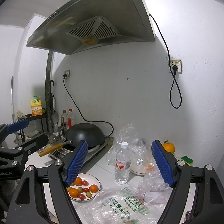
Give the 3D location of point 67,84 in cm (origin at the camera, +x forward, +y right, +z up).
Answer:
(103.0, -46.8, 29.1)

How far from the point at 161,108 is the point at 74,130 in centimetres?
60.6

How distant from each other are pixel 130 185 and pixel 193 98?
2.106 ft

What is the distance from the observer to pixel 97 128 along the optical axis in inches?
30.20

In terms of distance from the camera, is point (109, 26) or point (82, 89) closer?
point (109, 26)

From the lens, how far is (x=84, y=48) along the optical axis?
85.6 centimetres

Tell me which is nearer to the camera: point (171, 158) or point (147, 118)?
point (171, 158)

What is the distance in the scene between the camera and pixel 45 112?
110.4 centimetres

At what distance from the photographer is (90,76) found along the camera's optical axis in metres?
0.880

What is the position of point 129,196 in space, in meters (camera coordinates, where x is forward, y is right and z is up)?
(0.356, 0.068, -0.372)

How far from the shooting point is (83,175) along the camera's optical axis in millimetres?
464

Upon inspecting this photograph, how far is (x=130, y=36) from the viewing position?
63.6 centimetres

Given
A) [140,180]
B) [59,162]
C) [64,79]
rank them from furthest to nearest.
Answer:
1. [64,79]
2. [140,180]
3. [59,162]

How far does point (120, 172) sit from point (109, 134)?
1.434 feet

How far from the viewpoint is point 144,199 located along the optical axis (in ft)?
1.001

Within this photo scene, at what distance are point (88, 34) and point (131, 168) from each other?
2.910ft

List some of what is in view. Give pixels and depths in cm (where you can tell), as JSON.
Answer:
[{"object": "white plate", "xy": [97, 181], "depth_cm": 42.5}, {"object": "large orange", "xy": [168, 147], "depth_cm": 55.2}, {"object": "black wok", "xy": [86, 134], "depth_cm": 67.3}, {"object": "water bottle", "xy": [122, 163]}, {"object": "sponge", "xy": [187, 159], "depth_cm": 54.0}]

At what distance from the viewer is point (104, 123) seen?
2.866 ft
